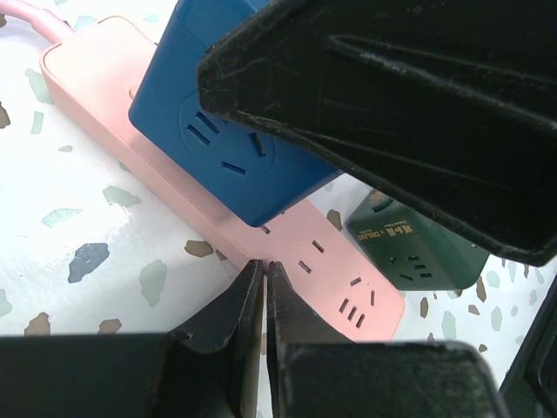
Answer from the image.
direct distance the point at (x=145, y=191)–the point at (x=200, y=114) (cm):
7.7
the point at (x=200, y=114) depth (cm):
9.6
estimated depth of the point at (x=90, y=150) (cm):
15.1
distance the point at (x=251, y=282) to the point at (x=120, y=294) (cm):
6.9
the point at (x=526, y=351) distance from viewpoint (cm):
27.4
